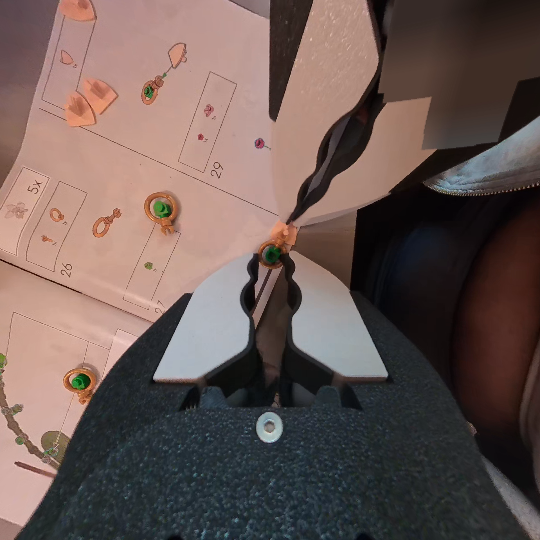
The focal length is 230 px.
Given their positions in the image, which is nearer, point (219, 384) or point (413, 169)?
point (219, 384)

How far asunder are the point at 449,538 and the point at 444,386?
33 mm

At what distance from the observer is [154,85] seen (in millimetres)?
136

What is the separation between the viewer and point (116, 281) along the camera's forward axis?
15.1 cm

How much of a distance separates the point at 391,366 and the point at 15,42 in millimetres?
254

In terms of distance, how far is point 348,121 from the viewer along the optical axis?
0.444 ft

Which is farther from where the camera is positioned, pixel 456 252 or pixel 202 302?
pixel 456 252

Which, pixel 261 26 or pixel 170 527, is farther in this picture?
pixel 261 26

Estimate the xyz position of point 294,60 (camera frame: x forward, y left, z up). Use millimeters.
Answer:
(77, -8, 71)

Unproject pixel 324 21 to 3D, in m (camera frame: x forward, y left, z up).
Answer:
(0.068, -0.016, 0.075)

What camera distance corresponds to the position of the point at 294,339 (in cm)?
7.4

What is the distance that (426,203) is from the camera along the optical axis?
0.236 meters

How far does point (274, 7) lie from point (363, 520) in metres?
0.127

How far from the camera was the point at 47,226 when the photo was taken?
14.6cm

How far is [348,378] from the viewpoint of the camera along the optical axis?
0.063 m

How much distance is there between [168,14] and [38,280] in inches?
7.19

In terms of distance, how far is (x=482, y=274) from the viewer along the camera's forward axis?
17.6 centimetres

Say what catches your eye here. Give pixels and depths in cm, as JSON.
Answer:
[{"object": "petal", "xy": [291, 236], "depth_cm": 14.6}, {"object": "green stud", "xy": [271, 254], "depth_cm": 14.5}, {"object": "open instruction booklet", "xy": [116, 163], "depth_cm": 14.2}]
